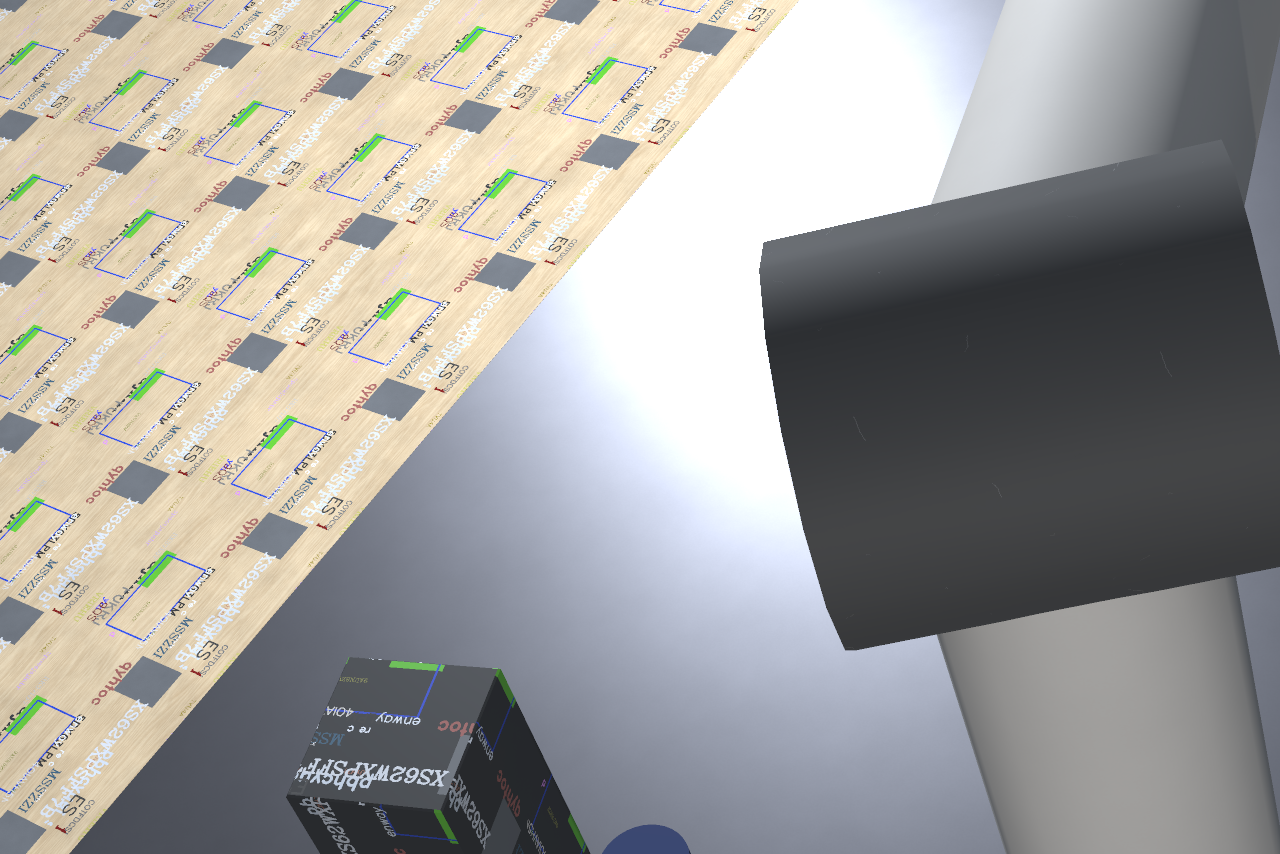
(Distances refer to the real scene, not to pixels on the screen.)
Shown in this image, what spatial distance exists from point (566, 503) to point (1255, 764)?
0.699 meters

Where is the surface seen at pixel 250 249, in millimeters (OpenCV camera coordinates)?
(-423, -193, 2971)

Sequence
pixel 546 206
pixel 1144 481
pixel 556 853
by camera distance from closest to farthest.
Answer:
pixel 1144 481 < pixel 556 853 < pixel 546 206

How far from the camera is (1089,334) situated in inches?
24.10

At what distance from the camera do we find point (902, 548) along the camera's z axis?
626 millimetres

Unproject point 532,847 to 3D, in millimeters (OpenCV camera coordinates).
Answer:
(-43, 168, 1095)

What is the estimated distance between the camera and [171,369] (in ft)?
9.405

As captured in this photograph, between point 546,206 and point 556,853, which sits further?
point 546,206

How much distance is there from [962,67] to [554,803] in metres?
0.623

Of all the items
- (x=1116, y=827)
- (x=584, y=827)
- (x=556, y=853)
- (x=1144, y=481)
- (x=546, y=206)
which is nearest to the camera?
(x=1144, y=481)

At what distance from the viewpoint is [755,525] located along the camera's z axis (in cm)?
136.9

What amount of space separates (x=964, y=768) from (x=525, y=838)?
0.785ft

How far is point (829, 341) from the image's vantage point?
0.626 meters

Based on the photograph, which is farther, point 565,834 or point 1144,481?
point 565,834

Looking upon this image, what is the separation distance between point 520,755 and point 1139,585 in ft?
1.575

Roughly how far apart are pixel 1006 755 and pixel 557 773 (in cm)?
58.8

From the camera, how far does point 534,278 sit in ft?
9.219

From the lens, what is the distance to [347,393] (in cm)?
276.5

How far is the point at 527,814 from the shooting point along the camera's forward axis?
1.090 meters

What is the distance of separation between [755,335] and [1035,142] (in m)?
0.781

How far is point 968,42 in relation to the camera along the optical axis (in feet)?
5.203

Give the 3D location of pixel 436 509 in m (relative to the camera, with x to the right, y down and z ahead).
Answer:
(-0.107, 0.043, 1.438)

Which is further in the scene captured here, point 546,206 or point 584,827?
point 546,206
